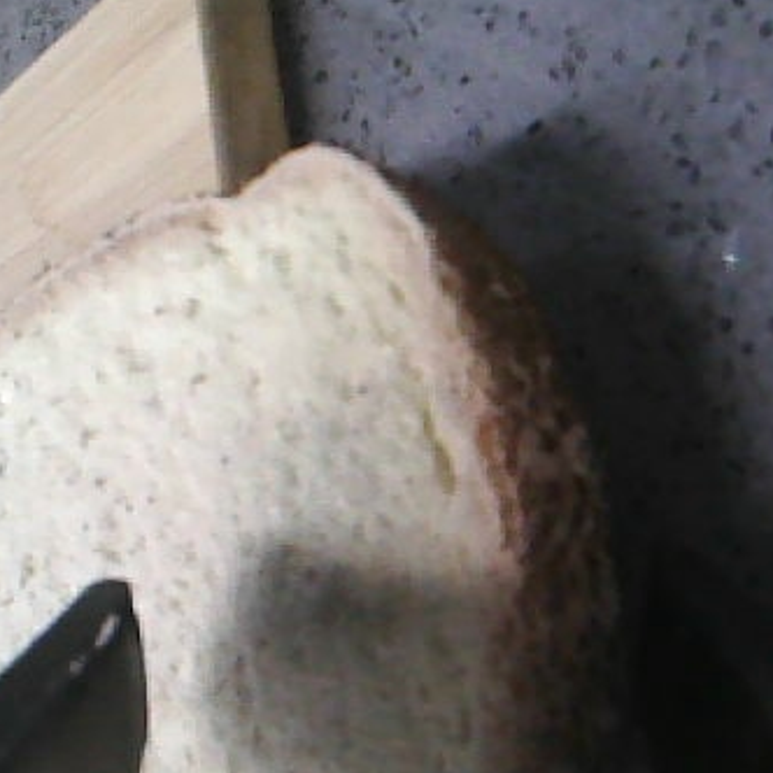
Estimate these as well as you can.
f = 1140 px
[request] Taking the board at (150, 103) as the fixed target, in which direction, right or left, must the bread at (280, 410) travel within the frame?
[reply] left
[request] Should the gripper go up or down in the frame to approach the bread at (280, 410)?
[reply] up
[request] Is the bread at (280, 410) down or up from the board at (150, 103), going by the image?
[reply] down
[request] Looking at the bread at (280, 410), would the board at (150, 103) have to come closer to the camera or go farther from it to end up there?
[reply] closer
